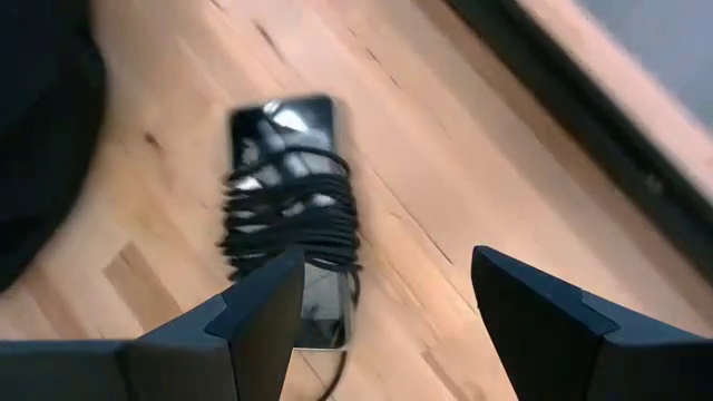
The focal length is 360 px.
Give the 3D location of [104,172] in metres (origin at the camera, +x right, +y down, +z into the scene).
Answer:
(-0.200, -0.024, 0.282)

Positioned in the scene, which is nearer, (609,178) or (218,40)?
(609,178)

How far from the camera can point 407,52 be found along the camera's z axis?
20.8cm

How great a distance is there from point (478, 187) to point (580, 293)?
0.447 feet

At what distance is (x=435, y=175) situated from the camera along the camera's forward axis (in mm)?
211

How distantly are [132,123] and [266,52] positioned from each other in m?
0.123

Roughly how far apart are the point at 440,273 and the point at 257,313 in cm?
16.5

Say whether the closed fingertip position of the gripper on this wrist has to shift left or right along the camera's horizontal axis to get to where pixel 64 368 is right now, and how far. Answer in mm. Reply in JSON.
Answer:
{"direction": "left", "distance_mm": 39}

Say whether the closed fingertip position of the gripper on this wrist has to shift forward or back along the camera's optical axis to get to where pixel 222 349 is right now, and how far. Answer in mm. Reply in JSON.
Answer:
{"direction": "back", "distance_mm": 55}

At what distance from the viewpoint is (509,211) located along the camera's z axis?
7.94 inches

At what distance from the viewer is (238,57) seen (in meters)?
0.239

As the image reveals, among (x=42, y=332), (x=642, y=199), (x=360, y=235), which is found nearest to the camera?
(x=642, y=199)

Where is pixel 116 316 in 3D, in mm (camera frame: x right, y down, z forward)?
(-198, 95, 295)

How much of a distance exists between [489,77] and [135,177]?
0.850 ft

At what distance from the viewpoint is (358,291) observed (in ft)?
0.748

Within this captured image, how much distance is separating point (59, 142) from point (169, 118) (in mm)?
102

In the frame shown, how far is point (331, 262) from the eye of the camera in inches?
8.28

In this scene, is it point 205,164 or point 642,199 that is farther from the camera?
point 205,164

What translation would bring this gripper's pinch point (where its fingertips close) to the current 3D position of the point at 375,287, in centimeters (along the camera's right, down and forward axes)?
(0.2, 3.6, 12.0)

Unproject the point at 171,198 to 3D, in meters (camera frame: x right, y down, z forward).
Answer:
(-0.138, -0.002, 0.267)

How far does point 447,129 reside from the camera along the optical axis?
0.677 feet

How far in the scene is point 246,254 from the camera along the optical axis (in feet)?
0.729

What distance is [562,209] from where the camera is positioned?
0.194 m

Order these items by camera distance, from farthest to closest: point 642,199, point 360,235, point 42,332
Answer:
point 42,332, point 360,235, point 642,199

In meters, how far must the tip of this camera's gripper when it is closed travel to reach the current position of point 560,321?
0.051

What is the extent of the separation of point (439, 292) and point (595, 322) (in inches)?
6.30
